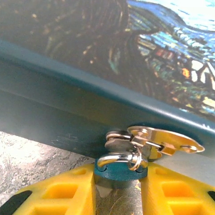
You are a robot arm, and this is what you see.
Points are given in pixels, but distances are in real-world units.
<question>How far would I have to move to get from pixel (144,171) to pixel (116,144) in a straight line?</question>
<answer>0.9 inches</answer>
<question>So how far away from us is pixel (14,159) in this picture?</question>
<answer>3.6 inches</answer>
<question>depth of the padlock at (118,173)</question>
<answer>2.9 inches</answer>
<question>What's the range from the camera to pixel (201,190)?</question>
<answer>2.4 inches</answer>
<question>I want to know how far pixel (76,186) is from the camera.</question>
<answer>2.7 inches</answer>
<question>how far apart the padlock at (118,173) and pixel (201,190)</question>
<answer>1.3 inches</answer>
<question>the depth at pixel (116,144)?</question>
<answer>2.6 inches</answer>
